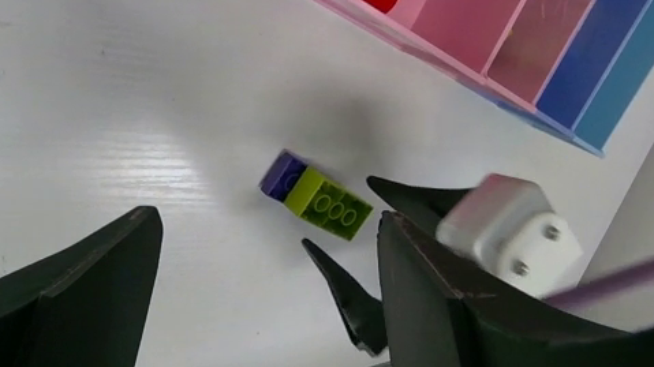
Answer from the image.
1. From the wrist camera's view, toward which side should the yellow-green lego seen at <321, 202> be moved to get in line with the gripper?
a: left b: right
a
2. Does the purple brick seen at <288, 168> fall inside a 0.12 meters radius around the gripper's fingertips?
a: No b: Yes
a
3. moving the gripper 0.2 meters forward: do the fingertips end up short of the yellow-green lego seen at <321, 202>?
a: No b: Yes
a
